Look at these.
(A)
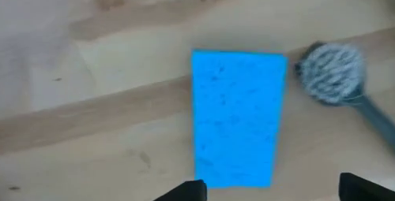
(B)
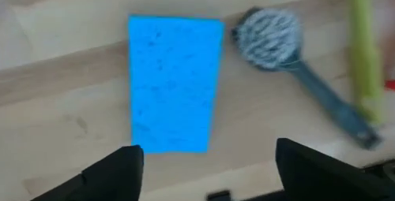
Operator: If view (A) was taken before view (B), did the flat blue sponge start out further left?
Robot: no
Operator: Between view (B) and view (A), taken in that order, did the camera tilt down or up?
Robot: up
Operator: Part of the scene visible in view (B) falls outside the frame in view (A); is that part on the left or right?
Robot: right
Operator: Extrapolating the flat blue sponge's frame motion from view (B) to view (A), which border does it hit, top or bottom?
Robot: bottom
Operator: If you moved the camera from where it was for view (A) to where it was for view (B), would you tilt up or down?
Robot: down
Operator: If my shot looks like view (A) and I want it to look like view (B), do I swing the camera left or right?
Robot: right
